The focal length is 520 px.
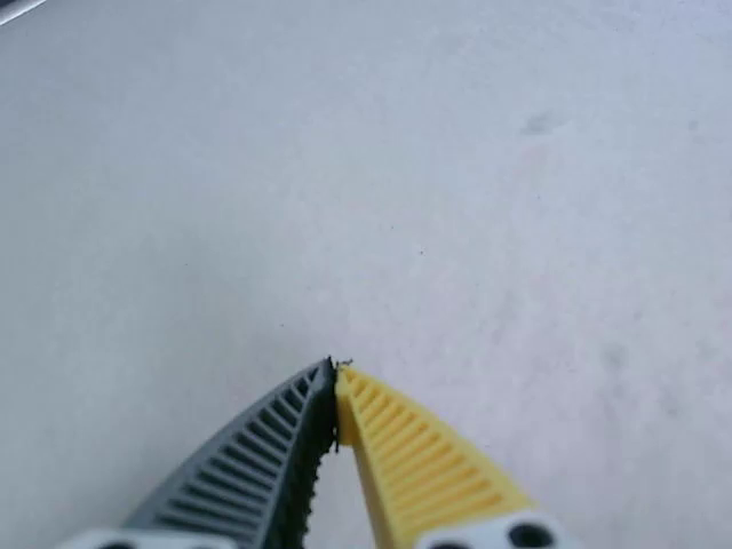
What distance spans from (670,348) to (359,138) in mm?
168

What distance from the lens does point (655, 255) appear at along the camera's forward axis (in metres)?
0.210

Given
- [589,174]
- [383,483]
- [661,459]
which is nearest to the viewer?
[383,483]

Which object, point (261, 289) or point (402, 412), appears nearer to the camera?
point (402, 412)

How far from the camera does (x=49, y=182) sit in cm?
26.9

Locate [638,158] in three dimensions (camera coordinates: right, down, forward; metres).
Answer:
(0.124, -0.055, 0.238)

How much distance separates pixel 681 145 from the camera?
0.784ft

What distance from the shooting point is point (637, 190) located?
228 mm

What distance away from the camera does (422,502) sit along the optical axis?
0.086 m

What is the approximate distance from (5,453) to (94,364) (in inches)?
1.69

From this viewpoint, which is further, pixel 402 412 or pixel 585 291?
pixel 585 291

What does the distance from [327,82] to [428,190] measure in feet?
0.327

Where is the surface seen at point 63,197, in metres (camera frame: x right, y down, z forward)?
(-0.154, -0.041, 0.262)

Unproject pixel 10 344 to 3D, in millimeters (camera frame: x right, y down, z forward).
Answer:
(-150, 28, 217)

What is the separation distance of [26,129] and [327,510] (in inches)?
10.78

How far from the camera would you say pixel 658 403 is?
0.582ft

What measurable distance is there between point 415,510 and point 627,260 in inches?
6.49

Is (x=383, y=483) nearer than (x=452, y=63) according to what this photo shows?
Yes

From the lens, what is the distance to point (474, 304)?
206mm

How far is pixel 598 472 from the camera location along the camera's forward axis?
167 mm

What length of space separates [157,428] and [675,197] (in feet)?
0.760

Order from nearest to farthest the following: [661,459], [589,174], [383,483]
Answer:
[383,483] < [661,459] < [589,174]

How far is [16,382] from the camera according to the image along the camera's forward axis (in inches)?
8.15
